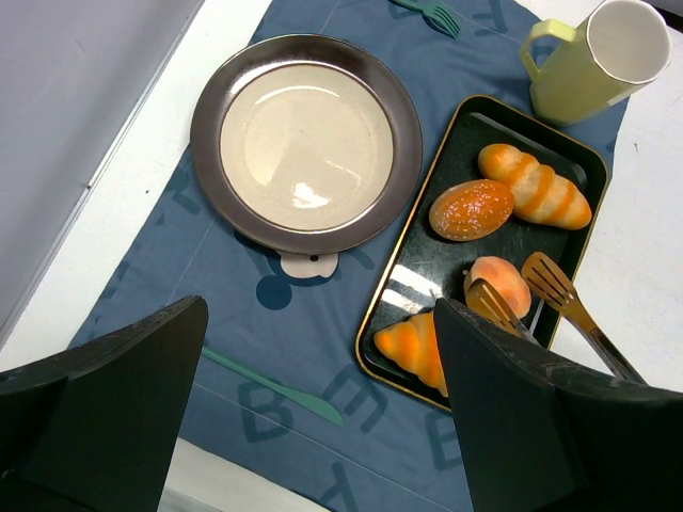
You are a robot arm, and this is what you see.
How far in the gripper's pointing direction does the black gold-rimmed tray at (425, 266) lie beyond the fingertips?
Estimated 18.5cm.

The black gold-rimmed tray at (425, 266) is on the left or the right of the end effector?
Should be right.

